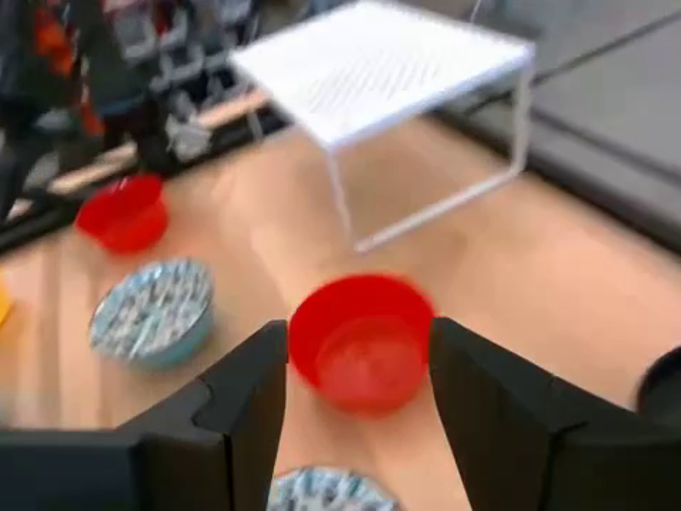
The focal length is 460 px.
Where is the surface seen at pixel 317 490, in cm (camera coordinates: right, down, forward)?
(-1.4, 14.1, 27.3)

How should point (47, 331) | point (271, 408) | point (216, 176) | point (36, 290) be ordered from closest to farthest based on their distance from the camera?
point (271, 408) < point (47, 331) < point (36, 290) < point (216, 176)

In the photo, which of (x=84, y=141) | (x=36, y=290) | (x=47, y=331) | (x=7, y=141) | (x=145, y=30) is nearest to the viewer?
(x=7, y=141)

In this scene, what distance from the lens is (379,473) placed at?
319mm

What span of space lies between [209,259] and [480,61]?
0.35 m

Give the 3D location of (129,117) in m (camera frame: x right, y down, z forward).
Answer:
(-0.284, -0.186, 0.599)

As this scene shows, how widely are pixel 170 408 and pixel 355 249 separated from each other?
42.4 centimetres

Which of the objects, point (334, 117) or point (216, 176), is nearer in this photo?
point (334, 117)

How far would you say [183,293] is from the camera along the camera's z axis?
457 millimetres

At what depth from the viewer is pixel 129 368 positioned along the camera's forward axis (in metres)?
0.43

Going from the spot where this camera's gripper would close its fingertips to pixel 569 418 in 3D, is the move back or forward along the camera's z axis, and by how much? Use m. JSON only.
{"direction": "back", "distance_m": 0.047}

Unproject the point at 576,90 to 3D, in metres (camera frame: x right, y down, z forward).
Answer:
(1.107, -0.778, 2.228)

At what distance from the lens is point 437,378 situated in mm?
100

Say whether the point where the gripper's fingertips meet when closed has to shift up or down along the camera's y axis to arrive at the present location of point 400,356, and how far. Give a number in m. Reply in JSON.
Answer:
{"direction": "down", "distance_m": 0.064}

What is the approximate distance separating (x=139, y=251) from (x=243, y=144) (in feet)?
0.80

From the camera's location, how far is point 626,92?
6.953 feet

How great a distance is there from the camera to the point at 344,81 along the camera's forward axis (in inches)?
18.44

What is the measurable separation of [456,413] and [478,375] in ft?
0.05

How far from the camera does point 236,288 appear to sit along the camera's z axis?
482 mm

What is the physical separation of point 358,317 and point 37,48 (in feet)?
1.14

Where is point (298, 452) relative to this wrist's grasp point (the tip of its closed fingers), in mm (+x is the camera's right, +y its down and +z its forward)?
(-35, 128, 231)

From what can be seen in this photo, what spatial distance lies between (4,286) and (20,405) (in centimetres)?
22.7

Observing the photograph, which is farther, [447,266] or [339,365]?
[447,266]

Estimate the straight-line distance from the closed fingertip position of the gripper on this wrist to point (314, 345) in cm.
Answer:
29.3

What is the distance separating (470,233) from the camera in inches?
18.56

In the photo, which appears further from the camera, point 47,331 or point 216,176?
point 216,176

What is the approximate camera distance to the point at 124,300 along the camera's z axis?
1.451ft
